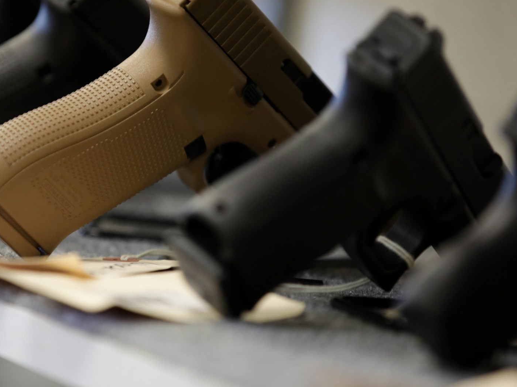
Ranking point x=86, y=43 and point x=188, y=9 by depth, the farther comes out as point x=86, y=43.
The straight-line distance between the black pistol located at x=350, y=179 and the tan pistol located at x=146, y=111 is 10.0 cm.
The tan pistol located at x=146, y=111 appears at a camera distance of 43.6 cm.
